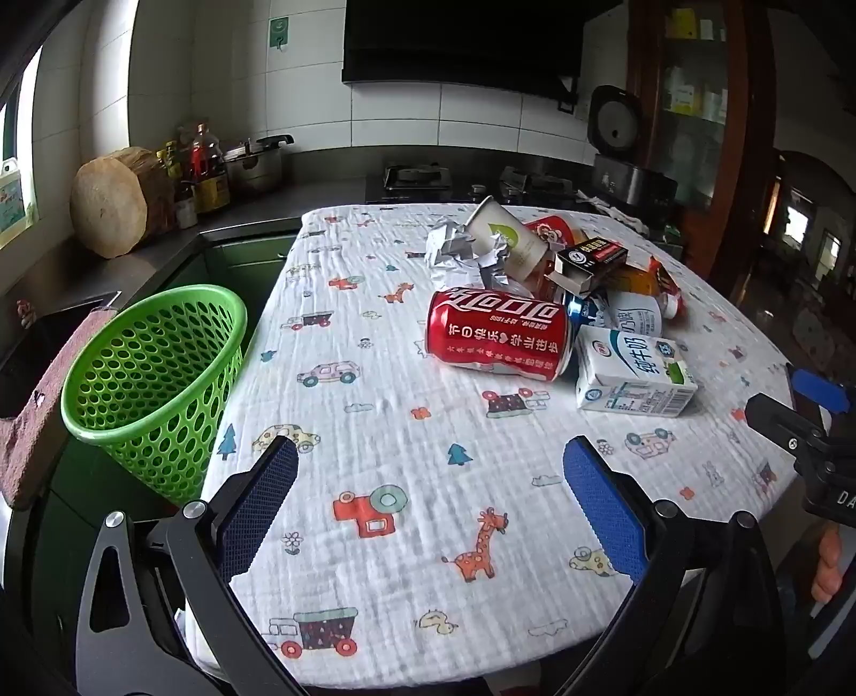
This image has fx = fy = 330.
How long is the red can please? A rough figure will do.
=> 4 inches
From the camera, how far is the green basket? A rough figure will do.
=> 15 inches
